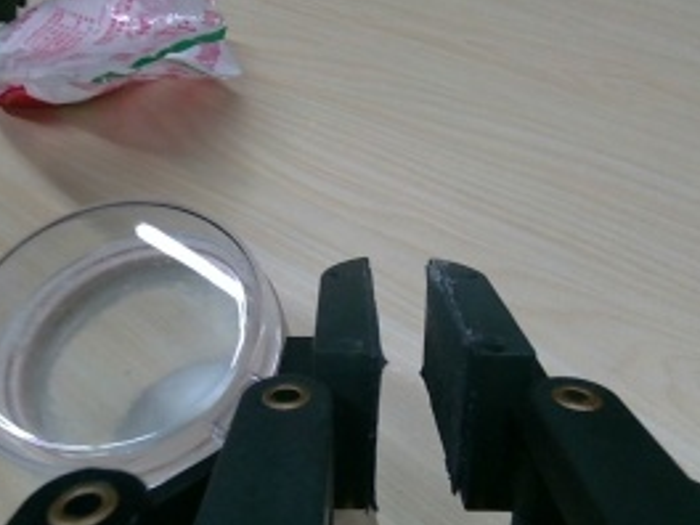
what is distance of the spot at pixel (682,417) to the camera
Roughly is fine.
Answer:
0.22 meters
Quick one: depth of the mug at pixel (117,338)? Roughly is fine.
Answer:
0.27 meters
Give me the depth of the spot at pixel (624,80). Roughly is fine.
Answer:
0.36 meters
